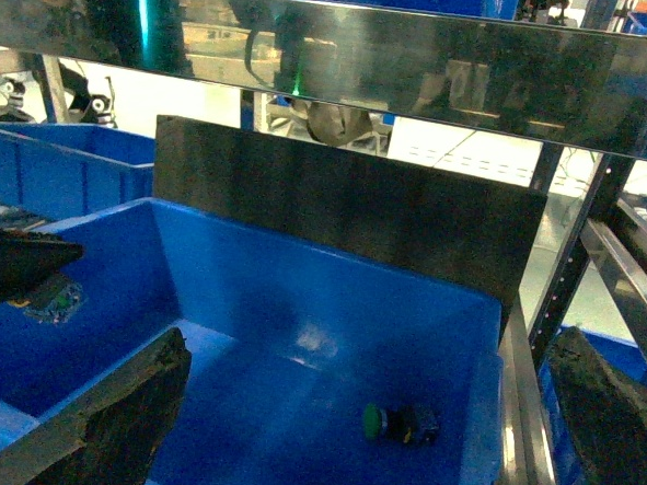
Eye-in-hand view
Operator: Compared with the spot at column 269, row 256, is the spot at column 441, row 210 closer to the camera?
Robot: Yes
Operator: Estimate depth: the metal shelf post at column 575, row 270. In centimetres, please.
Robot: 84.9 centimeters
Operator: Distance from camera: which is greater, the green button at column 394, row 423 or the spot at column 331, row 334?
Robot: The spot at column 331, row 334
Operator: Measure how far the metal shelf post at column 575, row 270 and the green button at column 394, row 423 are from each other. In centimetres, please.
Robot: 58.2 centimeters
Operator: Pick the nearer of the spot at column 56, row 310 and the spot at column 367, row 477.
Robot: The spot at column 56, row 310
Operator: please estimate depth for the spot at column 154, row 171
In centimetres, please.
Robot: 60.3 centimeters
Operator: Depth to the spot at column 91, row 449, please. In centimetres, please.
Robot: 6.8 centimeters
Operator: how far the spot at column 441, row 210 from the spot at column 154, row 171
In centimetres, please.
Robot: 38.6 centimeters
